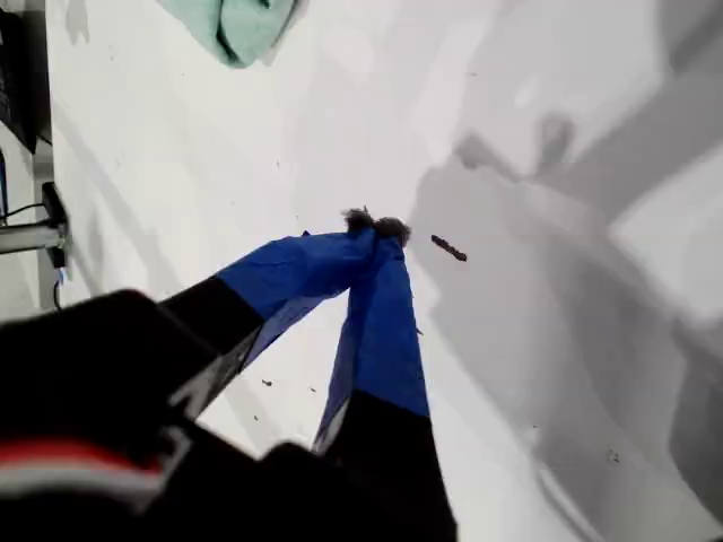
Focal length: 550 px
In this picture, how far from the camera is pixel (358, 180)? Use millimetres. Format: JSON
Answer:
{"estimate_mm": 219}
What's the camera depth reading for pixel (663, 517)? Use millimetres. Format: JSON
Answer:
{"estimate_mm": 148}
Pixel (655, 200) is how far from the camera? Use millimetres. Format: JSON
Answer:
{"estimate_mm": 136}
